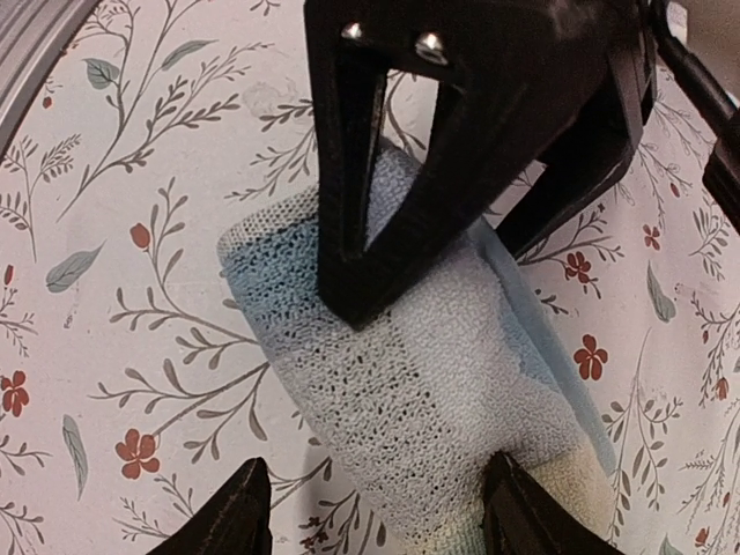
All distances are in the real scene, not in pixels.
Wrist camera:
Euclidean distance pixel x=110, y=157 to pixel x=332, y=386: 5.1 inches
pixel x=296, y=189 z-depth: 5.4 inches
sensor-to-pixel x=110, y=157 distance: 5.2 inches
distance from pixel x=296, y=189 to pixel x=433, y=300: 2.8 inches
depth reading for pixel x=125, y=82: 5.6 inches
estimated depth of pixel x=332, y=386: 3.6 inches
farther of pixel x=58, y=58 and pixel x=73, y=415: pixel x=58, y=58
pixel x=433, y=300 z-depth: 3.6 inches
